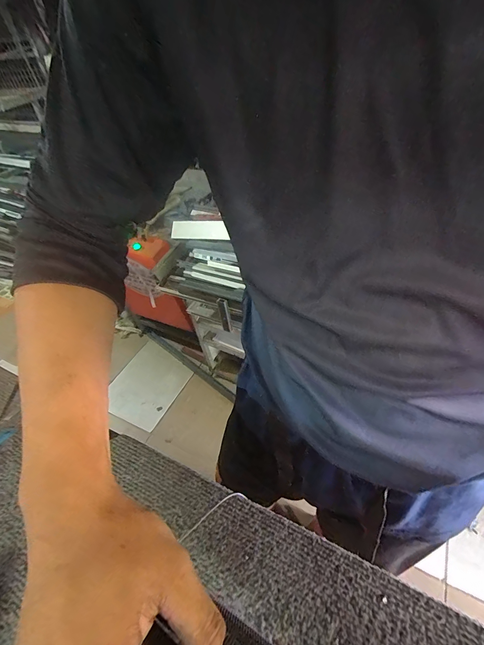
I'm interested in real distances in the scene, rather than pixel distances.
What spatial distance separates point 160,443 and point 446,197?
148.8 centimetres

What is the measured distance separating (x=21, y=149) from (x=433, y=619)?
2.617 meters

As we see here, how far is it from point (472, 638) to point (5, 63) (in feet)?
7.999

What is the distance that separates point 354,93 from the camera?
0.480ft

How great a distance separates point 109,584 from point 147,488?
160mm

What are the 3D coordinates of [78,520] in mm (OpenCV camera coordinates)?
(-94, 114, 178)

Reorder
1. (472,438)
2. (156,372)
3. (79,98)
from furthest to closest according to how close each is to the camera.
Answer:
(156,372)
(472,438)
(79,98)

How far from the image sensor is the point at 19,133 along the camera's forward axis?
1.873 metres

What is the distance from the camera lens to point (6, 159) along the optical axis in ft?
6.061

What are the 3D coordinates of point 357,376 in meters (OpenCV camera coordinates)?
(0.090, 0.042, 0.239)

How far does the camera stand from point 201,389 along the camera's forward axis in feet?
5.367

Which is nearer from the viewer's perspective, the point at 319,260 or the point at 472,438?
the point at 319,260

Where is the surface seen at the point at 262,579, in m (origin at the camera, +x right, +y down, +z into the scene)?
(0.017, 0.211, 0.252)

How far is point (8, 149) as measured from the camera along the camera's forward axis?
186.7 centimetres

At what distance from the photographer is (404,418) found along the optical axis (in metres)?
0.242

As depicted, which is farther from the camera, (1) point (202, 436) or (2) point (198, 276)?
(1) point (202, 436)

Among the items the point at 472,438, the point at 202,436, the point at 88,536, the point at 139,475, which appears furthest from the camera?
the point at 202,436

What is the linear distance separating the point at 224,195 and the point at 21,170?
236.6cm

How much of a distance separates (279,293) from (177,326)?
165.6 centimetres

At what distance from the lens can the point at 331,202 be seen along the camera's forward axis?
7.17 inches

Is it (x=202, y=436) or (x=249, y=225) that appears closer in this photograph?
(x=249, y=225)

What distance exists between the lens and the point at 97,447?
0.681ft

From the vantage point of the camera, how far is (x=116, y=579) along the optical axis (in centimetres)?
16.1
